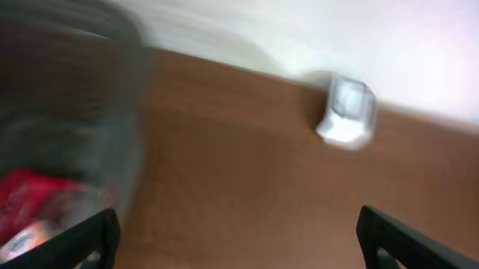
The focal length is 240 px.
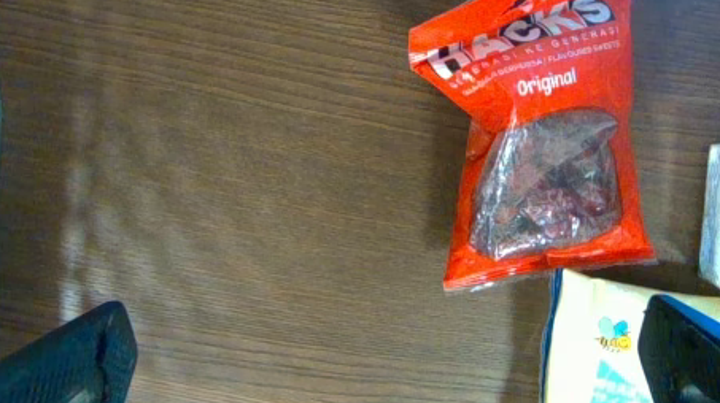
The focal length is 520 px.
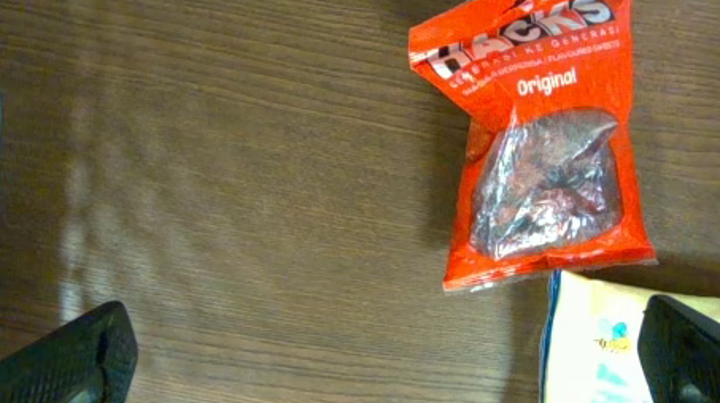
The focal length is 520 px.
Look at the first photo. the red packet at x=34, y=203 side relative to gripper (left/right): Left.
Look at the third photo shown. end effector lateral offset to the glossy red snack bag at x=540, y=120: 6.7 cm right.
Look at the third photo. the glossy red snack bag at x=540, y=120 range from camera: 22.7 cm.
